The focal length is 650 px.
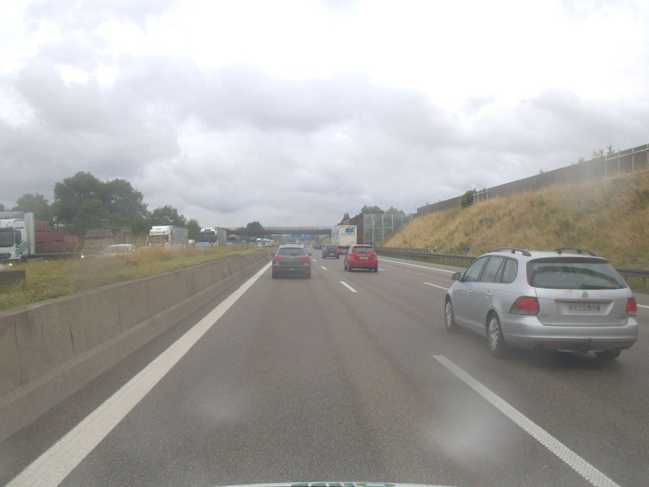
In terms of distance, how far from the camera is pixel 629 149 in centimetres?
4984

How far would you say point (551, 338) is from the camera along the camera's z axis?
7442 mm

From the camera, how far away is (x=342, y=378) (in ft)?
24.5

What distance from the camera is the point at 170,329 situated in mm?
11326

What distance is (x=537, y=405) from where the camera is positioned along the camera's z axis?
6374 mm

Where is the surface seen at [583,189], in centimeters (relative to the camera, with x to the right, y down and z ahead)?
(2091, -413, 5342)

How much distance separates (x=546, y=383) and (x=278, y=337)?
15.4 feet

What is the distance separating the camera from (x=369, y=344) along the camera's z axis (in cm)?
1001

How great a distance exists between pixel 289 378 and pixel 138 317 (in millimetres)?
3192

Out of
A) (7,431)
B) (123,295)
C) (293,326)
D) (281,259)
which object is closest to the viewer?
(7,431)

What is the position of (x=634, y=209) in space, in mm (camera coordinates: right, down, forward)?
(18791, -1984, 40144)

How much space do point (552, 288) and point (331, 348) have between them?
3311 mm

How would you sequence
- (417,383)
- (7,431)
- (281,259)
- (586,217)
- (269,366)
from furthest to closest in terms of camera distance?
(586,217) → (281,259) → (269,366) → (417,383) → (7,431)

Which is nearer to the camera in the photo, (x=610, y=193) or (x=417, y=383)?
(x=417, y=383)

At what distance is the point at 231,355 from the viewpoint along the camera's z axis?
28.8ft

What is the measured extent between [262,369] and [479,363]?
2.87m

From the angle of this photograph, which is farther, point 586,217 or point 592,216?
point 586,217

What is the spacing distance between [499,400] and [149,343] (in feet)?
17.7

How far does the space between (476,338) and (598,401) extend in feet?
12.6

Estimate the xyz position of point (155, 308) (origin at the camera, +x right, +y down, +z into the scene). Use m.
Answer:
(-2.80, 1.02, 10.79)

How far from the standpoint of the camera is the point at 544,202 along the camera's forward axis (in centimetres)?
5796

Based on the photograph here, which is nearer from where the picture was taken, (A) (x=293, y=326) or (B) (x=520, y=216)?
(A) (x=293, y=326)

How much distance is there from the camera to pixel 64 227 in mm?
48741
